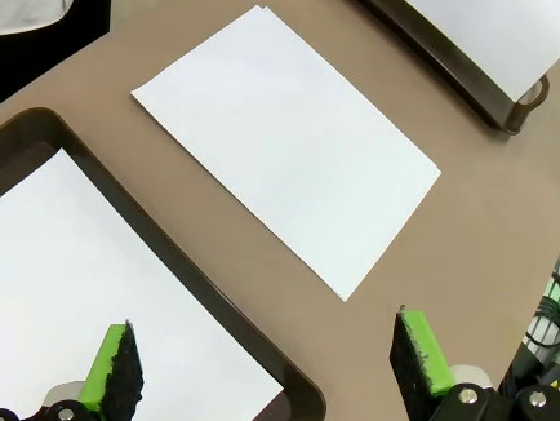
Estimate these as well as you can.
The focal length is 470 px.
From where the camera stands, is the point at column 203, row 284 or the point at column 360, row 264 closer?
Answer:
The point at column 203, row 284.
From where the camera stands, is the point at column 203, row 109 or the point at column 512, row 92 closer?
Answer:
The point at column 203, row 109.
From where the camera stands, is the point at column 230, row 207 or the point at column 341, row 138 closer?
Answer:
The point at column 230, row 207.
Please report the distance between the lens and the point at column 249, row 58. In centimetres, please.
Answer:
Approx. 51.0 cm.
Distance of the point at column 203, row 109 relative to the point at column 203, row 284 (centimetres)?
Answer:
Approx. 18.6 cm.
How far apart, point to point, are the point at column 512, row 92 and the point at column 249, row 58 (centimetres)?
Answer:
Approx. 37.3 cm.
